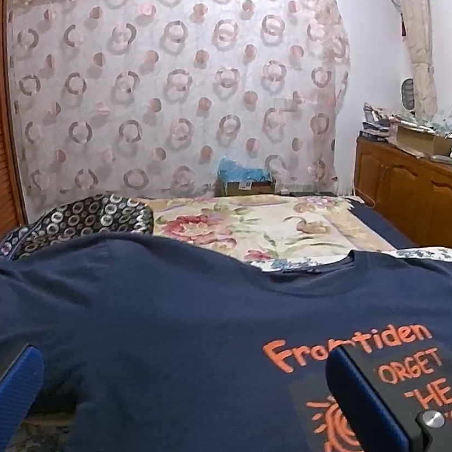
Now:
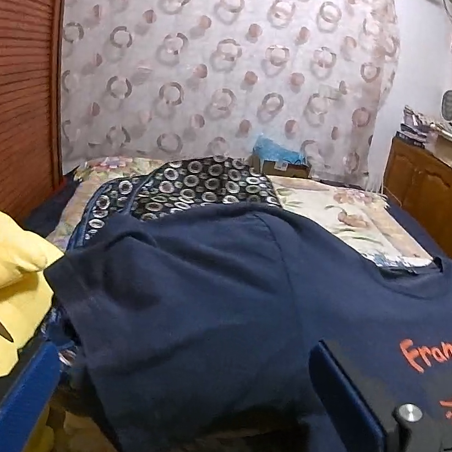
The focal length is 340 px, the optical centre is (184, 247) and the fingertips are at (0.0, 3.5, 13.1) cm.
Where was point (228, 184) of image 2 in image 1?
[103, 218]
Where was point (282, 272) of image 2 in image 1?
[102, 289]
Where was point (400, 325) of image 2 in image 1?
[267, 326]
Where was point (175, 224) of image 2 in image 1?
[37, 260]
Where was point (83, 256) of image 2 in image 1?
out of view
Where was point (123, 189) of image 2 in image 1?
[16, 236]
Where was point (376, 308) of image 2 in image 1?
[235, 312]
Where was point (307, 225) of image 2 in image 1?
[163, 243]
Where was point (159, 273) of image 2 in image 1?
[6, 298]
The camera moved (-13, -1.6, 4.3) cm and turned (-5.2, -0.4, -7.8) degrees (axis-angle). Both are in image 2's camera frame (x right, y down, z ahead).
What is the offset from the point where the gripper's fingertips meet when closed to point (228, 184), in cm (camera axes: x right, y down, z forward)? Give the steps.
Match in image 1: (103, 218)
Lens distortion: small
With the camera's turn undone = (103, 218) rotated by (5.2, 0.4, 7.8) degrees = (111, 176)
Parallax in x = 111 − 228 = -117 px
Pixels from centre = 111 − 184 = -73 px
Depth = (focal length × move right − pixels from centre × move ahead) / parallax = (340 × (-13) − (-73) × 4.3) / (-117) = (-4420 − (-313.9)) / (-117) = -4106.1 / (-117) = 35.1 cm
Right of the camera ≈ 4.7 cm
Down from the camera ≈ -6.7 cm
From the fingertips = (right, down, depth) − fingertips = (4.7, -6.7, 35.1) − (0.0, 3.5, 13.1) = (4.7, -10.2, 22.0) cm
Between the fingers? no
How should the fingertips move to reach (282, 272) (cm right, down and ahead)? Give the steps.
Match in image 1: (102, 289)
Lens distortion: small
With the camera's turn undone = (102, 289) rotated by (5.2, 0.4, 7.8) degrees = (102, 247)
Parallax in x = 102 − 282 = -180 px
Pixels from centre = 102 − 184 = -82 px
Depth = (focal length × move right − pixels from centre × move ahead) / parallax = (340 × (-13) − (-82) × 4.3) / (-180) = (-4420 − (-352.6)) / (-180) = -4067.4 / (-180) = 22.6 cm
Right of the camera ≈ 6.8 cm
Down from the camera ≈ 1.7 cm
From the fingertips = (right, down, depth) − fingertips = (6.8, 1.7, 22.6) − (0.0, 3.5, 13.1) = (6.8, -1.8, 9.5) cm
Between the fingers? no
